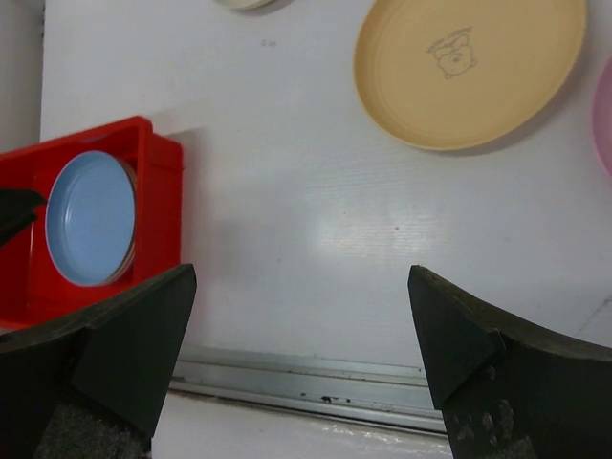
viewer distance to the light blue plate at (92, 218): 580 millimeters
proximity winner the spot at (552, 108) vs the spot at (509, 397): The spot at (509, 397)
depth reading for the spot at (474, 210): 344 millimeters
